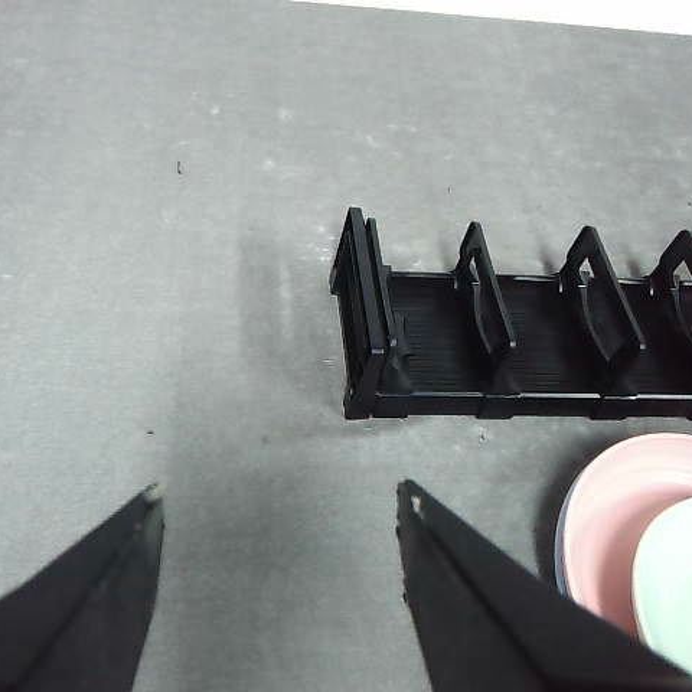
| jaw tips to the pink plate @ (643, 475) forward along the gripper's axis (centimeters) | 25 |
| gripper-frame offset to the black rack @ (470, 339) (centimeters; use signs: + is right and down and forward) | [13, 9, 33] |
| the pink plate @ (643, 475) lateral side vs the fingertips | right |
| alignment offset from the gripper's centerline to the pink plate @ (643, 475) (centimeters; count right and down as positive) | [22, 15] |
